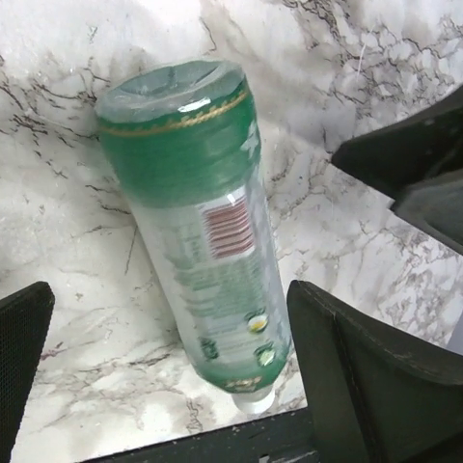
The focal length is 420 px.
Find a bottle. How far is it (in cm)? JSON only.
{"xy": [202, 213], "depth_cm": 16.4}
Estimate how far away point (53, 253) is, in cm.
19.6
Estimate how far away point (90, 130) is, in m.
0.187
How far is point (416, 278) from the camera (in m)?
0.516
